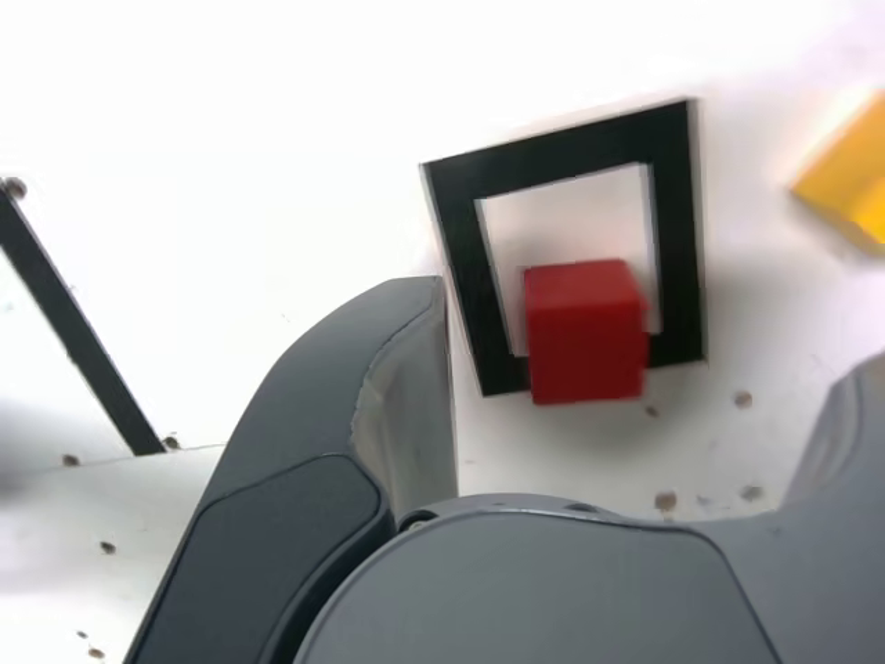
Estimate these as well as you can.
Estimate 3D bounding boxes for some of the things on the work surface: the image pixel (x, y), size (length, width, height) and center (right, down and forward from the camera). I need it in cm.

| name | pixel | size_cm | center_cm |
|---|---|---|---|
| red cube | [588, 339] | [4.3, 4.1, 3.7] | [5.3, -0.2, 20.6] |

